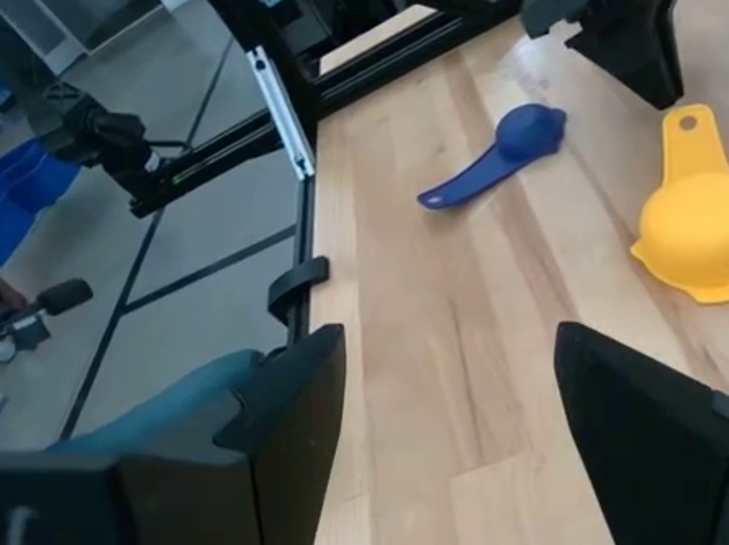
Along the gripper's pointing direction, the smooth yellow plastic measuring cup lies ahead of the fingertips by 13.2 cm.
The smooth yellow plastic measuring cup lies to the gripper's right.
